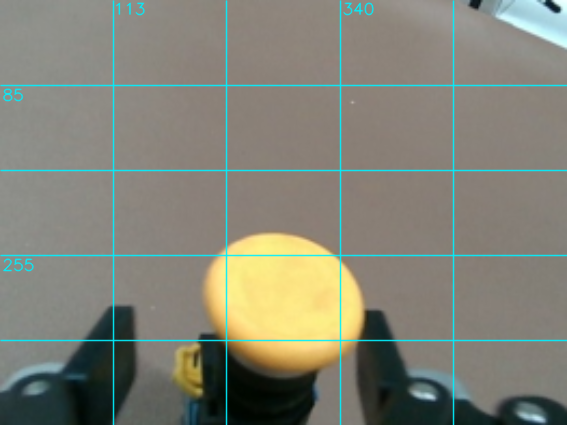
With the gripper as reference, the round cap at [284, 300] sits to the right.
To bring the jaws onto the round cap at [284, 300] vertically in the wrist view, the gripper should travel 2.9 cm up.
